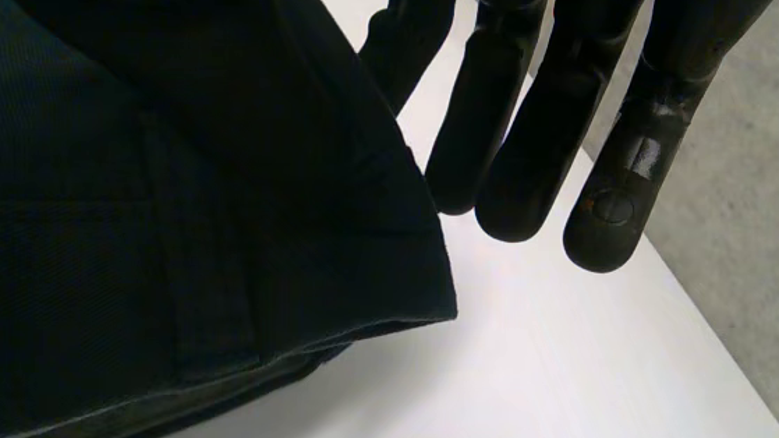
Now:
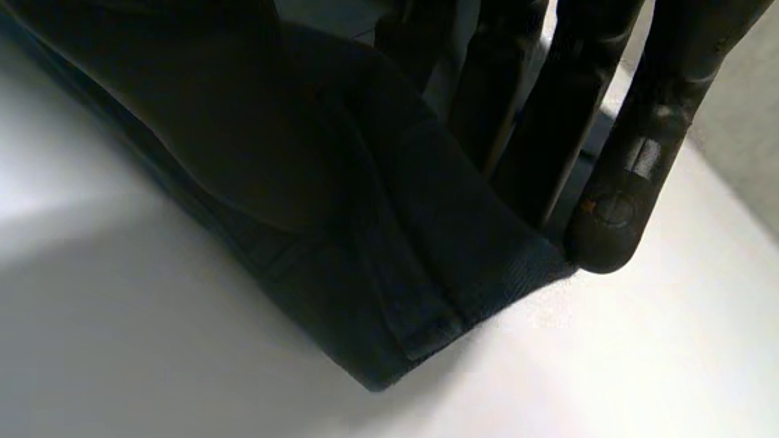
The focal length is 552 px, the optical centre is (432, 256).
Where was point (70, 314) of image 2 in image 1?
out of view
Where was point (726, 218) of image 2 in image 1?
[711, 379]
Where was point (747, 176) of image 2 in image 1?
[737, 324]
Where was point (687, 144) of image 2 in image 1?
[674, 279]
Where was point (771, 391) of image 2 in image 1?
out of view
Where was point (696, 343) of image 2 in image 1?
out of view
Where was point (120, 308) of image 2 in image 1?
out of view
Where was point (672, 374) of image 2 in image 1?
out of view
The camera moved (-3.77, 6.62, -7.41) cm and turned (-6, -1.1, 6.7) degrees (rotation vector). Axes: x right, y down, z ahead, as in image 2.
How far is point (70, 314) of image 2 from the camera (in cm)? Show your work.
In image 1: out of view, so can't triangulate
Estimated depth ≈ 12.5 cm
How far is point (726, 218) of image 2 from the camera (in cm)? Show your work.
In image 1: (711, 379)
Lens distortion: small
With the camera's turn undone = (711, 379) rotated by (6, 1.1, -6.7) degrees = (729, 287)
Parallax in y = 287 − 218 = 69 px
Pixels from centre = 287 − 256 = 31 px
Depth = (focal length × move down − pixels from centre × move ahead) ÷ parallax = (552 × 6.62 − 31 × (-7.41)) ÷ 69 = (3654.24 − (-229.71)) ÷ 69 = 3883.95 ÷ 69 = 56.3 cm
